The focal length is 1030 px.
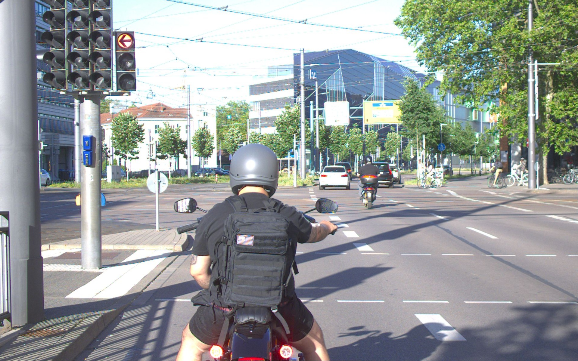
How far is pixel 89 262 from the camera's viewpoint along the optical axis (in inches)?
594

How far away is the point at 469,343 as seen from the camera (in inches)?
346

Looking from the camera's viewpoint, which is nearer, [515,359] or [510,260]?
[515,359]

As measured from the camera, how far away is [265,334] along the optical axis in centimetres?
492

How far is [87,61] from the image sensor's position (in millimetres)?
13628

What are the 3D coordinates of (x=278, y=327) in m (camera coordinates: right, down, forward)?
(-0.04, 0.74, 5.10)

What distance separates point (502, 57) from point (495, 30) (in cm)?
312

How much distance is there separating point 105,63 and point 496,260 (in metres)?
6.96

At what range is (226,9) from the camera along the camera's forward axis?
27.0 meters

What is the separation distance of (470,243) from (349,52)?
17664mm

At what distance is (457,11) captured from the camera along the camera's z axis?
63089 mm

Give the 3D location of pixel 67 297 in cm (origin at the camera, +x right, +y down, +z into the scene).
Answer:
(-240, 131, 1124)

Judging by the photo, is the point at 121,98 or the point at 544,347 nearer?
the point at 544,347

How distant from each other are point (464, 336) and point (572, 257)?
8469mm

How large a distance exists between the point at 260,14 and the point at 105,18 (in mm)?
18787

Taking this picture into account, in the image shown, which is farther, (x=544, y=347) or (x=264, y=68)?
(x=264, y=68)

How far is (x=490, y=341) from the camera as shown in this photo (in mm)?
8887

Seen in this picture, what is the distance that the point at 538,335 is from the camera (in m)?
9.25

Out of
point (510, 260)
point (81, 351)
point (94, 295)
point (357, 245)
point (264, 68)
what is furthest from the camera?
point (264, 68)

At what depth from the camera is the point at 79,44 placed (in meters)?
13.7

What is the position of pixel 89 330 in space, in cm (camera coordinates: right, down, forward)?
(-166, 128, 866)

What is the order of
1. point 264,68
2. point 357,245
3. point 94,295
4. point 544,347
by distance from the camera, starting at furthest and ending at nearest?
point 264,68, point 357,245, point 94,295, point 544,347

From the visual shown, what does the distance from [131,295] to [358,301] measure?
253 cm
